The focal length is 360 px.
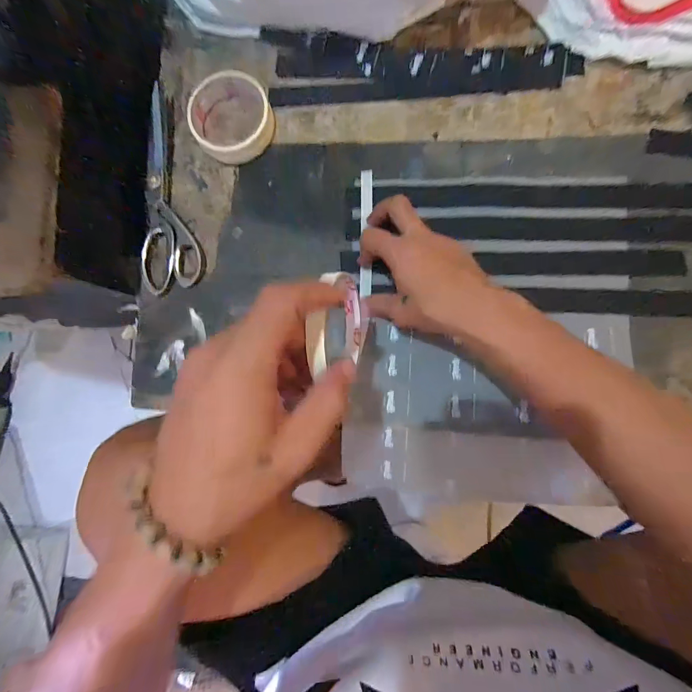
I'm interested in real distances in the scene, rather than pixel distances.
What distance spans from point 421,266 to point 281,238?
0.174 metres

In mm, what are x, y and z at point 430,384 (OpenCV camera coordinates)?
(83, 38, 350)

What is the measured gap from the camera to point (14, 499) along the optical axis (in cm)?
86.3

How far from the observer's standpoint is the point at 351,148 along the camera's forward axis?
39.1cm

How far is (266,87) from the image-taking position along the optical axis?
403 mm

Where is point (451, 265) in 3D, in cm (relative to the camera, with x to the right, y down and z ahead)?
(8.5, -6.5, 28.7)

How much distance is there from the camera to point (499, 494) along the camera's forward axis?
2.256 feet

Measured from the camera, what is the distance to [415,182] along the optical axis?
38.4 centimetres

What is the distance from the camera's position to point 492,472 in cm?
70.1

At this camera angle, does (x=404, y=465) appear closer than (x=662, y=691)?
No

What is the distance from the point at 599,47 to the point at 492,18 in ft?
0.371

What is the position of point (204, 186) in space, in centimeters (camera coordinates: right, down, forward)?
(-16.1, -18.2, 40.6)

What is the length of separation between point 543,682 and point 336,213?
40.9cm

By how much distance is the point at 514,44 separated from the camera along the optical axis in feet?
1.243

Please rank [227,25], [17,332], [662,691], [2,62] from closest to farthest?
[662,691], [2,62], [227,25], [17,332]

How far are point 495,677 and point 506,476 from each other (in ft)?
1.704

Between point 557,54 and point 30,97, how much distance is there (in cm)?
55.0

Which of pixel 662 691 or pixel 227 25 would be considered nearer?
pixel 662 691

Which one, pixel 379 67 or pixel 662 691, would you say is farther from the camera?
pixel 379 67

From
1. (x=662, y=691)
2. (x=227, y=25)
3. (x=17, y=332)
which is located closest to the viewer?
(x=662, y=691)

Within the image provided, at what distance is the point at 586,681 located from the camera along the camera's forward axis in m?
0.207

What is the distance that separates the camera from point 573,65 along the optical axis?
1.215 feet

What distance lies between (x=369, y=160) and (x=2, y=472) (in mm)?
1089
